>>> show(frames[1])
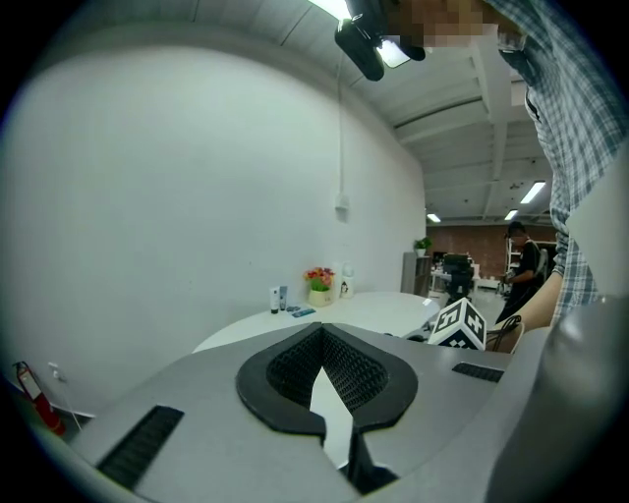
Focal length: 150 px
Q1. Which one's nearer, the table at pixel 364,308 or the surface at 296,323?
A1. The surface at 296,323.

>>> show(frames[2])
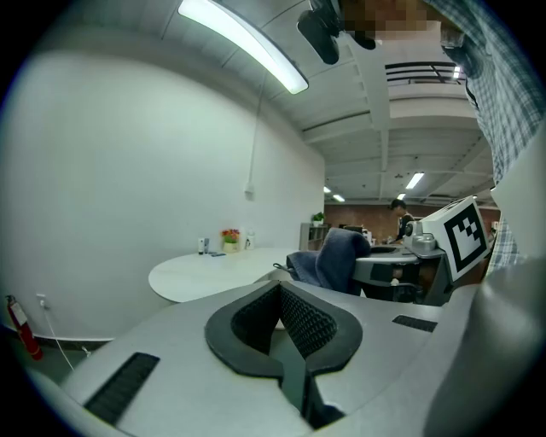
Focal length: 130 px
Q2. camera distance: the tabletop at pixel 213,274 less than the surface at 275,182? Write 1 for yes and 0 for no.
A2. 1

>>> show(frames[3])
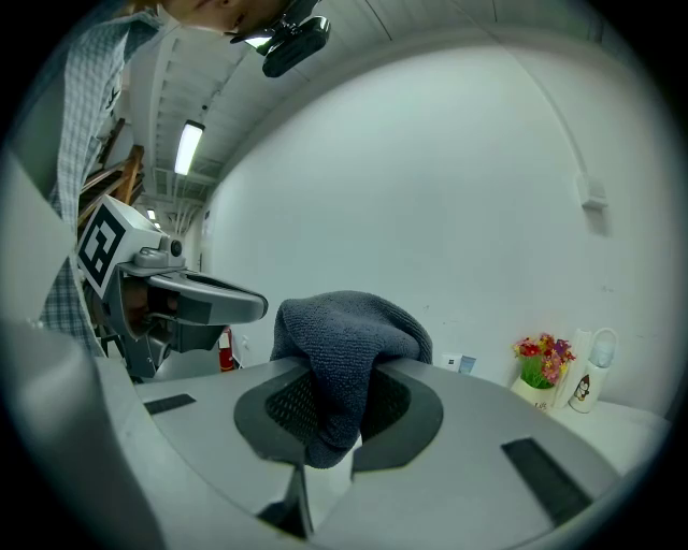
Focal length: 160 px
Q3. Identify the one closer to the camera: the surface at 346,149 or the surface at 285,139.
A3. The surface at 346,149.

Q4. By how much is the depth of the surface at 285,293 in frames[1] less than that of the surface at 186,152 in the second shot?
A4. 15 cm.

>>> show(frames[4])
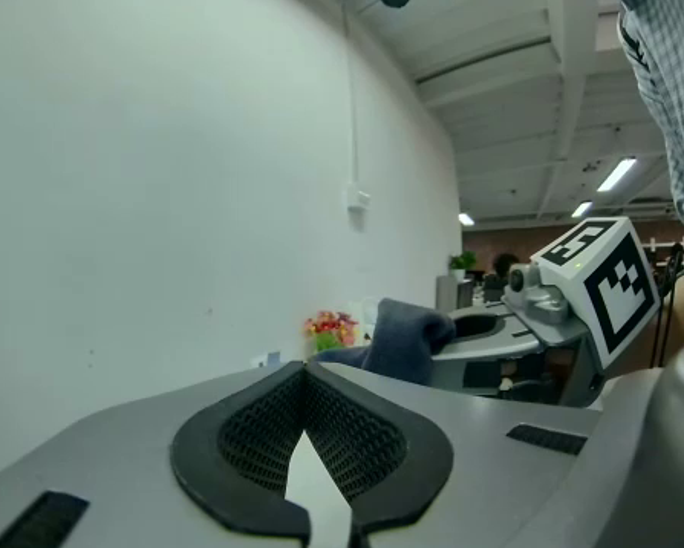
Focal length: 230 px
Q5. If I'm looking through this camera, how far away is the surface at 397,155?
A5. 121 cm.

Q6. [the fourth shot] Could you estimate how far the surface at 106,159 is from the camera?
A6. 26 cm.

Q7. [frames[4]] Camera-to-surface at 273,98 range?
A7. 55 cm.

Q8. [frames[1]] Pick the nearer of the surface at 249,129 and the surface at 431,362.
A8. The surface at 431,362.

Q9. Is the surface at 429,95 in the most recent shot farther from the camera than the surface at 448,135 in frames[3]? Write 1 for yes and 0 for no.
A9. 1

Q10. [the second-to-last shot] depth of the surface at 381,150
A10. 54 cm.

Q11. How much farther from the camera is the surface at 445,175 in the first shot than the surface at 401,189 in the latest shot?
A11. 120 cm.

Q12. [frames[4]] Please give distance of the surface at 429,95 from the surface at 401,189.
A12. 128 cm.

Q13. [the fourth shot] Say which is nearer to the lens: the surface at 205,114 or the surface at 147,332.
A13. The surface at 147,332.

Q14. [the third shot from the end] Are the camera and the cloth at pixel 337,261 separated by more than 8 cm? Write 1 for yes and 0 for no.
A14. 1

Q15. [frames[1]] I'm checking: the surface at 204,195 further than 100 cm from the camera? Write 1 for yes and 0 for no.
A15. 0

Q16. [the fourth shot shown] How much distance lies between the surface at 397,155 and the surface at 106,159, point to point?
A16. 130 cm.

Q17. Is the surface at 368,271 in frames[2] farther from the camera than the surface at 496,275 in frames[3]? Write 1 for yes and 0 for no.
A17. 0

